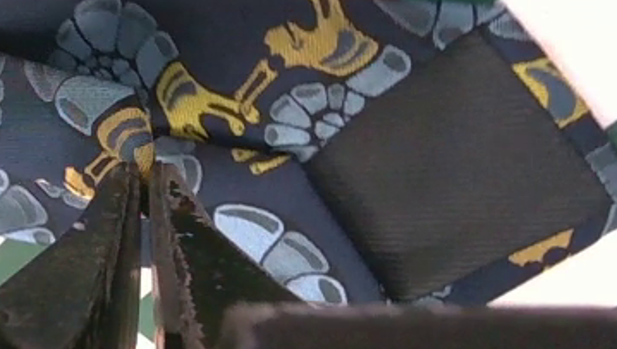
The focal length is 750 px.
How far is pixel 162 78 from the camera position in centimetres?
16.5

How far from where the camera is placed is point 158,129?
171mm

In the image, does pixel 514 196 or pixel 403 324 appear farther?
pixel 514 196

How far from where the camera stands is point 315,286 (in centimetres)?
18.0

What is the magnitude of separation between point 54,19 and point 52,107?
0.066 feet

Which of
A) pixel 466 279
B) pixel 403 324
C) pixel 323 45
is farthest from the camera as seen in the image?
pixel 466 279

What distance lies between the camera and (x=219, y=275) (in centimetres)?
9.1

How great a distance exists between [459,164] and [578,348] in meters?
0.14

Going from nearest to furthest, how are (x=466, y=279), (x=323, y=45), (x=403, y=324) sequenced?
(x=403, y=324) → (x=323, y=45) → (x=466, y=279)

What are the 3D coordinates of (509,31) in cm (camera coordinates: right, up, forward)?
(4.0, 3.0, 16.1)

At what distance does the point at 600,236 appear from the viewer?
17.5cm

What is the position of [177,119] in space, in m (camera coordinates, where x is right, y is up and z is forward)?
(-0.030, 0.012, 0.169)

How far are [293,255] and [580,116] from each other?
0.221ft

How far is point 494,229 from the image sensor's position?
17.5cm

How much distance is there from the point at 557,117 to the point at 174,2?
0.08 m

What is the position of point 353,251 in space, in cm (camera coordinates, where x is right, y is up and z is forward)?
(0.9, -1.7, 17.7)

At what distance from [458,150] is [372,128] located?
0.02 m

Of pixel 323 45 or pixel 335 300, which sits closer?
pixel 323 45

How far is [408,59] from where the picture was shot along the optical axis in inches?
6.29

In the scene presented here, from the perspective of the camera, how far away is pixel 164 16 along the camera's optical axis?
0.16 meters

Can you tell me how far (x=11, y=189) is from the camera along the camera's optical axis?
17.6 centimetres

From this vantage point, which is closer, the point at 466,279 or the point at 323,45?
the point at 323,45
